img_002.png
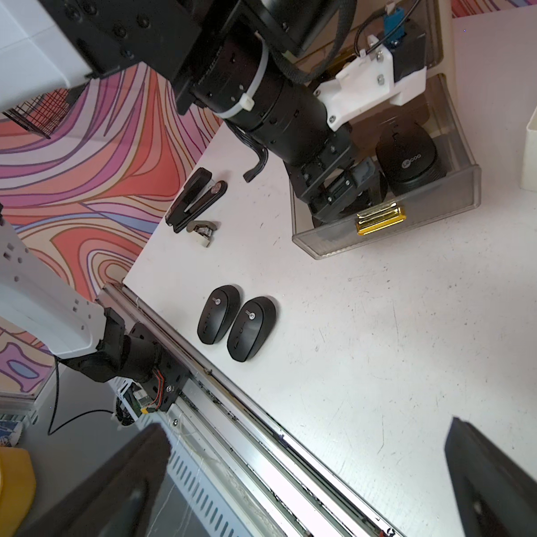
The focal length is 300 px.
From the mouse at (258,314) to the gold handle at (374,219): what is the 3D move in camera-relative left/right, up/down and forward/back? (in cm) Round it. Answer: right 15cm, up 11cm and back 12cm
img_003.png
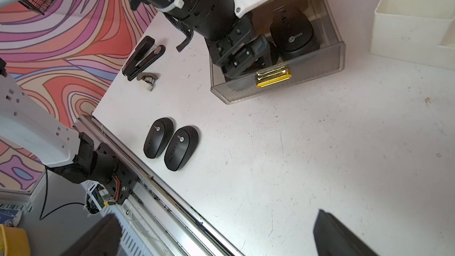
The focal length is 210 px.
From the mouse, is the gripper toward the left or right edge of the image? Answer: right
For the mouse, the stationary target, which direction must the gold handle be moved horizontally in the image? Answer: left
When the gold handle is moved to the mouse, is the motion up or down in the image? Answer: down
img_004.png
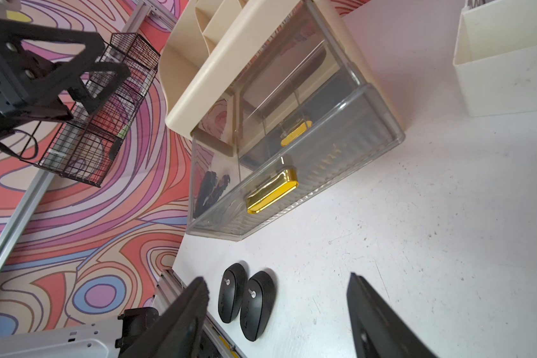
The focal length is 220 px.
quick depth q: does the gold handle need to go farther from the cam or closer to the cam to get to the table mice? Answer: farther
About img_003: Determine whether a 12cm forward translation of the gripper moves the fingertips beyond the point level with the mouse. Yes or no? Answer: no
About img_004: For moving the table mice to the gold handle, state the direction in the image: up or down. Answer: up
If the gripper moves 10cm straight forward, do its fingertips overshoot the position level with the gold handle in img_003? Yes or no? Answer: no
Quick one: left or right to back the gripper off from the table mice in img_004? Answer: right
